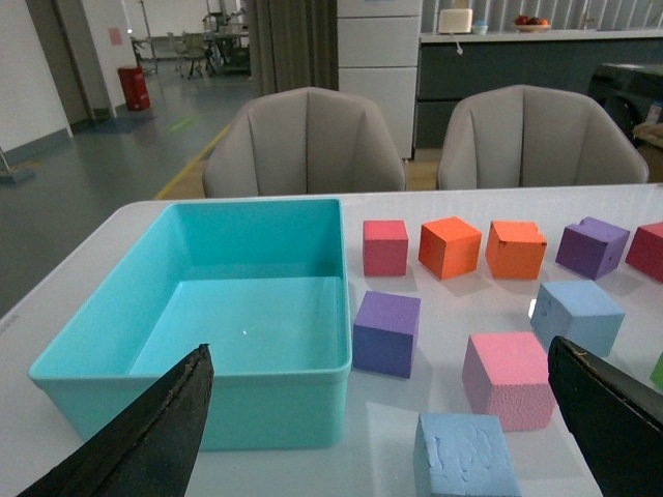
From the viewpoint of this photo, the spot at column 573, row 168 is 103.8 cm away.
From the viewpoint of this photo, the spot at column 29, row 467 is 34.5 cm away.
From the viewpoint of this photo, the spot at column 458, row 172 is 97.9 cm away.
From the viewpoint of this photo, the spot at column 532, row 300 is 52.4 cm away.
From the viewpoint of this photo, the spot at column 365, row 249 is 56.3 cm away.
